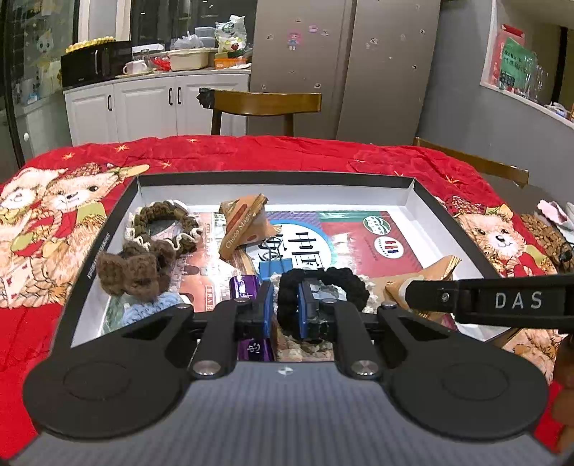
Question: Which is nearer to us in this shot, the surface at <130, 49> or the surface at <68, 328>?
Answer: The surface at <68, 328>

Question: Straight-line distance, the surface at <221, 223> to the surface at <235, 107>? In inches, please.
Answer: Around 32.7 inches

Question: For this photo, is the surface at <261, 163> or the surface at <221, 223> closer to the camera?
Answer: The surface at <221, 223>

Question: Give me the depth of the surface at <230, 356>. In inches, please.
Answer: Around 2.5 inches

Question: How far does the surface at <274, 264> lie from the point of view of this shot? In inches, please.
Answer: Around 8.4 inches

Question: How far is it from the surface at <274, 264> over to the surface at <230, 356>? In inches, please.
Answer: Around 5.9 inches

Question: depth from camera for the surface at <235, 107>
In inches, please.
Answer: Around 37.0 inches

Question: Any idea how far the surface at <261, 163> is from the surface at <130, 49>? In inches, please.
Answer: Around 75.9 inches

